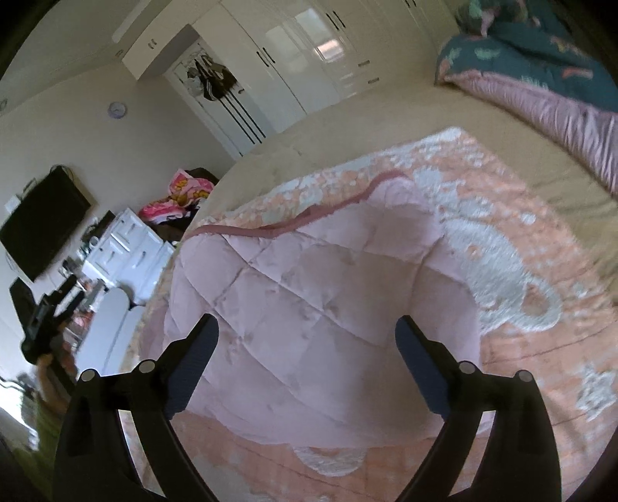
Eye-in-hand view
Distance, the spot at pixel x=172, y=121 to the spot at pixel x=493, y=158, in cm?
323.2
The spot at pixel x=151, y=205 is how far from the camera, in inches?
64.3
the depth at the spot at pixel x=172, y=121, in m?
2.303
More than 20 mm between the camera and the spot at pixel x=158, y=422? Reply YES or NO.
YES
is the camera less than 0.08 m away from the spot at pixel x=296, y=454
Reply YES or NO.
NO
